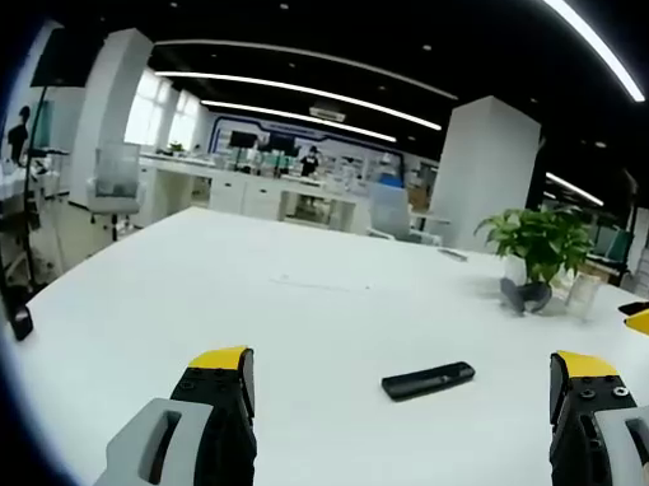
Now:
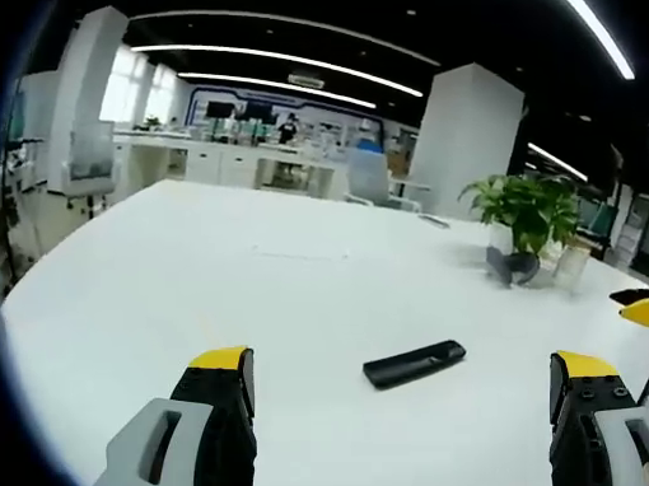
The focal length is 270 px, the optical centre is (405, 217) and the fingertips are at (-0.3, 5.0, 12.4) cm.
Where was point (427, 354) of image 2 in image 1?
[440, 373]
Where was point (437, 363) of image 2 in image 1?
[448, 381]
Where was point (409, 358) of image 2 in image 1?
[423, 375]
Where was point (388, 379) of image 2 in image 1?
[403, 393]
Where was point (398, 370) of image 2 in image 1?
[413, 386]
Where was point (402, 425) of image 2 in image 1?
[412, 433]
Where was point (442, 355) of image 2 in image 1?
[453, 374]
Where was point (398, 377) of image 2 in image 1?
[412, 392]
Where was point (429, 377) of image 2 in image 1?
[440, 393]
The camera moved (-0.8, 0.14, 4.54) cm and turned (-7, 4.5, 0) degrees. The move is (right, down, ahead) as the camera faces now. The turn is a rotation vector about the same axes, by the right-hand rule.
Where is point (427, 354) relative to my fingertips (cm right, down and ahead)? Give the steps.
Same point in image 1: (440, 373)
Lens distortion: too large to triangulate
Estimated depth ≈ 32.5 cm
Right of the camera ≈ 3.0 cm
Down from the camera ≈ 18.2 cm
From the fingertips = (right, down, depth) - fingertips = (3.0, 18.2, 32.5) - (-0.3, 5.0, 12.4) = (3.3, 13.2, 20.1) cm
Between the fingers? no
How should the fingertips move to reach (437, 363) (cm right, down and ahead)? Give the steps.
Same point in image 1: (448, 381)
Lens distortion: too large to triangulate
Estimated depth ≈ 31.2 cm
Right of the camera ≈ 4.1 cm
Down from the camera ≈ 18.9 cm
From the fingertips = (right, down, depth) - fingertips = (4.1, 18.9, 31.2) - (-0.3, 5.0, 12.4) = (4.4, 13.9, 18.8) cm
Between the fingers? no
